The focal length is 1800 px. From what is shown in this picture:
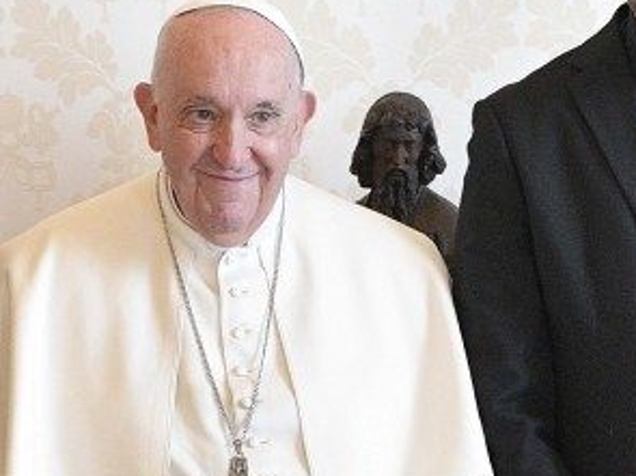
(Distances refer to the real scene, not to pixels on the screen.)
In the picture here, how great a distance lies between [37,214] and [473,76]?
2.95 feet

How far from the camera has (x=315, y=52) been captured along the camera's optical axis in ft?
11.6

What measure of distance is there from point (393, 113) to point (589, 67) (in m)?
0.45

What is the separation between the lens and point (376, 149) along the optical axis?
127 inches

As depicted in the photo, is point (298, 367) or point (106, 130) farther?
point (106, 130)

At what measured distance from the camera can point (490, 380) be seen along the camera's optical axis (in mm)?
2820

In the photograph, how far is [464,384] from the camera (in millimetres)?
2839

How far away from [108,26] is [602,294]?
124 cm

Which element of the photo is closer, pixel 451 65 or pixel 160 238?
pixel 160 238

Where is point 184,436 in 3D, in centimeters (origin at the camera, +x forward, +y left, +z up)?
(281, 21, -31)

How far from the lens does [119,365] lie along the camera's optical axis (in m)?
2.84

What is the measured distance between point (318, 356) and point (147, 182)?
1.41ft

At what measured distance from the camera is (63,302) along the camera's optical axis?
9.49 feet

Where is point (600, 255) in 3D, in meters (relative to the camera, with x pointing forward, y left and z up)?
(2.74, -0.42, -0.03)

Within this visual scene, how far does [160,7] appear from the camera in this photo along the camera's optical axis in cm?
351

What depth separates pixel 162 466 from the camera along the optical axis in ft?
9.06

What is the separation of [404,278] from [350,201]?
1.18ft

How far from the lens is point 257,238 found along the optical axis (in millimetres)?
2897

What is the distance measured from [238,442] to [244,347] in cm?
16

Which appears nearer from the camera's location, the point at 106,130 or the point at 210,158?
the point at 210,158

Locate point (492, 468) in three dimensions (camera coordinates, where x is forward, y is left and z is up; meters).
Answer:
(2.84, -0.27, -0.36)
